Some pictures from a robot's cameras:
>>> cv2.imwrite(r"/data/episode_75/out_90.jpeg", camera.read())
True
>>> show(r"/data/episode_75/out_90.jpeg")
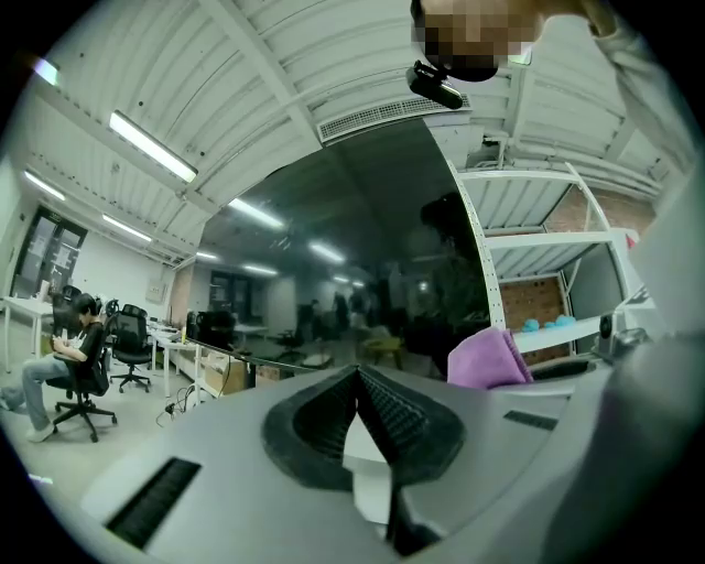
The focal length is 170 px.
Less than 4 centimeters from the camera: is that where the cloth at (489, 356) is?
No

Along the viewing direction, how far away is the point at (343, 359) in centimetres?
32.7 centimeters

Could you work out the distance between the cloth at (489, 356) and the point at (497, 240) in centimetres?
74.6 centimeters

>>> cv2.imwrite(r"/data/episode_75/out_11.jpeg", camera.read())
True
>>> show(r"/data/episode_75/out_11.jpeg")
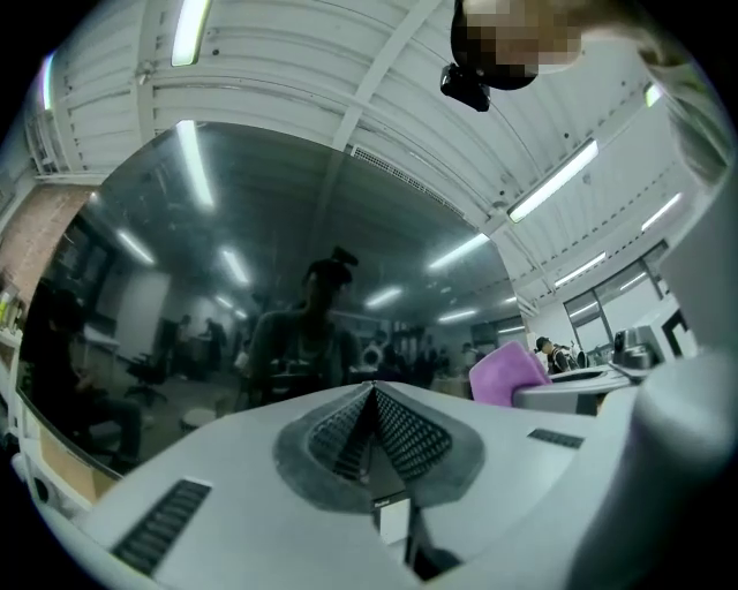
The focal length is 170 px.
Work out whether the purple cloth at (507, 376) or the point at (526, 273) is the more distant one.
The point at (526, 273)

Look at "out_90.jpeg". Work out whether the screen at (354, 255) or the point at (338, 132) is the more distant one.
The point at (338, 132)

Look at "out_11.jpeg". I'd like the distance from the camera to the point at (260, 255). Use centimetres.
21.5 centimeters

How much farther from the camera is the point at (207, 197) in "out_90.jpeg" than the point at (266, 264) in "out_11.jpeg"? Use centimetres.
150.0 centimeters

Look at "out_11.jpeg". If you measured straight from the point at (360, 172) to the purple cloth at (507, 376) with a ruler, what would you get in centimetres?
49.8 centimeters

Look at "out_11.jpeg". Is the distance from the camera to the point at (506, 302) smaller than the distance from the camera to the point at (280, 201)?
No

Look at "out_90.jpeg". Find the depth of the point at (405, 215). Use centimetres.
33.3 centimeters

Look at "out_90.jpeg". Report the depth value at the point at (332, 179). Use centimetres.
42.7 centimeters

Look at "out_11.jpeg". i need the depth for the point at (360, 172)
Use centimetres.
38.8 centimeters

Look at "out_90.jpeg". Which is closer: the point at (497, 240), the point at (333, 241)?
The point at (333, 241)

